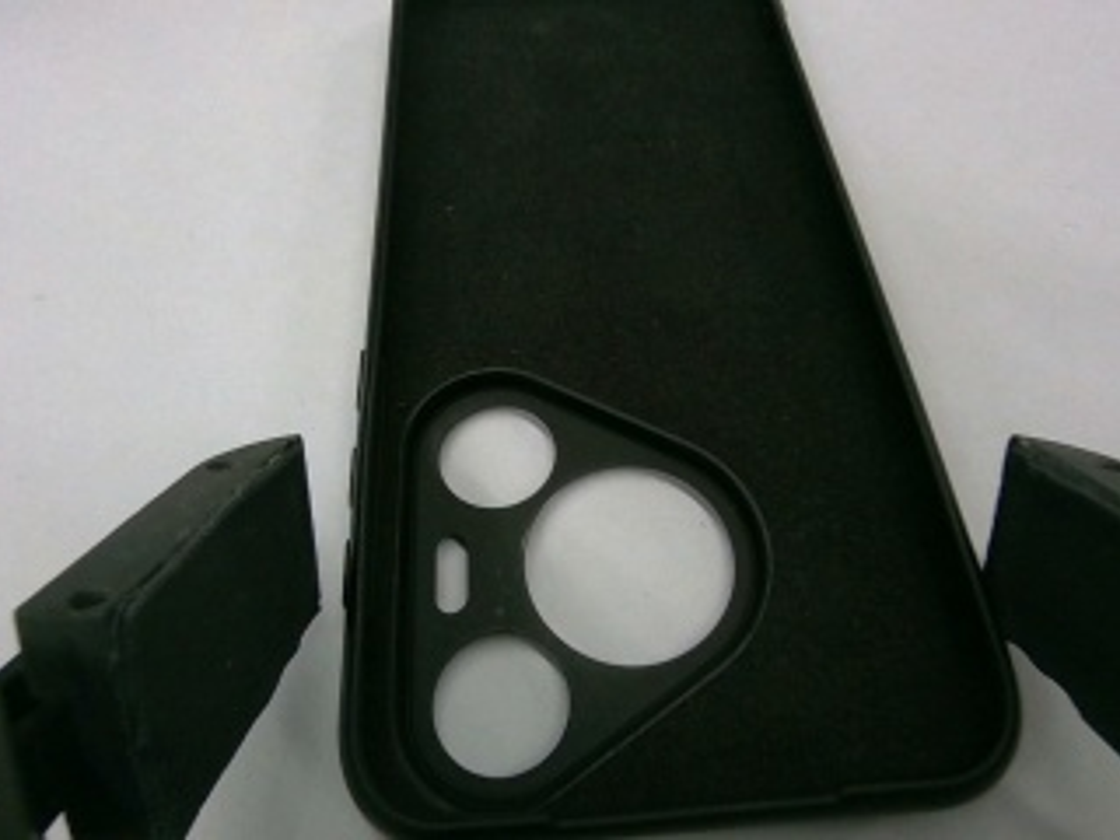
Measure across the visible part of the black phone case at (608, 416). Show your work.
Physical span ≈ 8.4 cm
Endpoints: (362, 416), (922, 416)
Span in the image = 922 - 362 = 560 px
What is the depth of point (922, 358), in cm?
11.9
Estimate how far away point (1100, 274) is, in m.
0.12
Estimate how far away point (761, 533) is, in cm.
10.5
